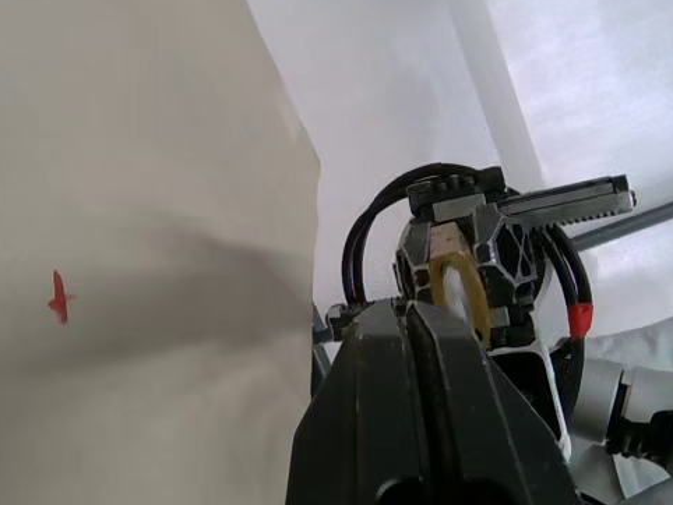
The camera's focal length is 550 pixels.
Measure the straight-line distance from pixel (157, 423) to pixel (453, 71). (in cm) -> about 79.4 cm
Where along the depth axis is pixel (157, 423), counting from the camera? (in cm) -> about 16.1 cm
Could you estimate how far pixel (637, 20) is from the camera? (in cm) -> about 84.1 cm
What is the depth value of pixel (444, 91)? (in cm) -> about 85.4 cm
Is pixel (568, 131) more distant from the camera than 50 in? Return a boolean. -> false
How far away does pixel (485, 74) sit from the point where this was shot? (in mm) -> about 852 mm
